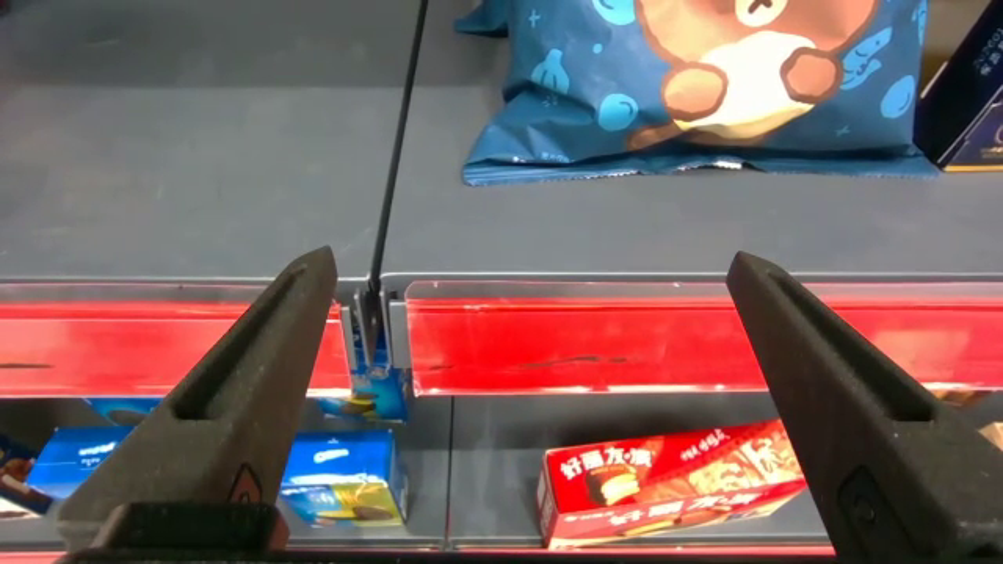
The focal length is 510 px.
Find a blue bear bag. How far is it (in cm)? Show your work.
Position in the image: (660, 86)
Endpoints: (503, 92), (917, 84)
Span in pixels = sqrt((917 - 503)^2 + (92 - 84)^2) = 414 px
Actual span ≈ 16.7 cm
Depth = focal length * actual span / span in pixels = 510 * 16.7 / 414 = 20.6 cm
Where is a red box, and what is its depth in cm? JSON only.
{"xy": [638, 486], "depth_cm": 44.8}
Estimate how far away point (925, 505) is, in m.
0.064
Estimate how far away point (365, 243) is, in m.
0.203
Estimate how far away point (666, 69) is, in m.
0.191
